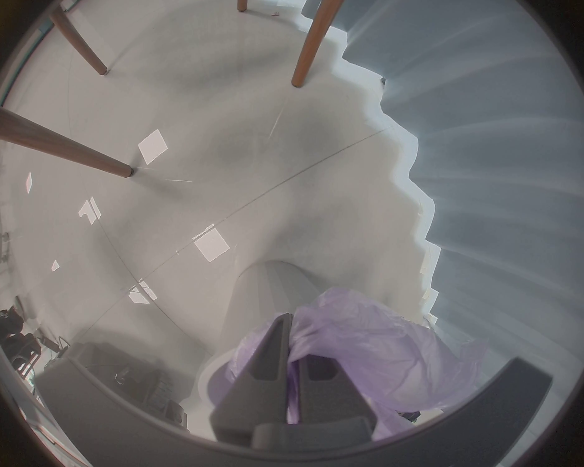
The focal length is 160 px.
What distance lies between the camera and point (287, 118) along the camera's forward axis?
0.300m

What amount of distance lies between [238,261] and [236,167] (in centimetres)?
19.5

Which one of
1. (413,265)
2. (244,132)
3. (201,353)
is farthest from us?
(413,265)

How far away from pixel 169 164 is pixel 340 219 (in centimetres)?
39.4

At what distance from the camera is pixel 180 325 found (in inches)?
12.95

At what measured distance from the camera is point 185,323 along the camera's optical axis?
33.1 cm

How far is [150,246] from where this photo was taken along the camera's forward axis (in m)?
0.284

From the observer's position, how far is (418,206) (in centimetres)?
43.0

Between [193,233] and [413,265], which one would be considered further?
[413,265]

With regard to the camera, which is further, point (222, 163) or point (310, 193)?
point (310, 193)

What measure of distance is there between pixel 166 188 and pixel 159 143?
0.328 ft

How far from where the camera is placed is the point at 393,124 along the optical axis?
35.7 centimetres

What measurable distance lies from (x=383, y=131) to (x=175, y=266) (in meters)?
0.608

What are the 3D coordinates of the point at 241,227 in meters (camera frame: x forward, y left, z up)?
(0.324, 0.103, 0.013)

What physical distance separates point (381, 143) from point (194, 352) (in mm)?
763

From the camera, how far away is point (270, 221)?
0.335 metres

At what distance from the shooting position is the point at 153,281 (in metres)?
0.297

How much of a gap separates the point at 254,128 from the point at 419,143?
439 mm

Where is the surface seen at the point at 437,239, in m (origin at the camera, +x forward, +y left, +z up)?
(0.388, -0.436, -0.020)

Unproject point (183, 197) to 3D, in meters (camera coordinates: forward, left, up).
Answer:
(0.285, 0.219, 0.072)

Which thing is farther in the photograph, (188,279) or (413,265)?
(413,265)

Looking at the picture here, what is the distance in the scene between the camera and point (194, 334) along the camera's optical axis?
0.342 meters

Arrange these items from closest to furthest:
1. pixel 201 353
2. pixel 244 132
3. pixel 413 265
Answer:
pixel 244 132 < pixel 201 353 < pixel 413 265
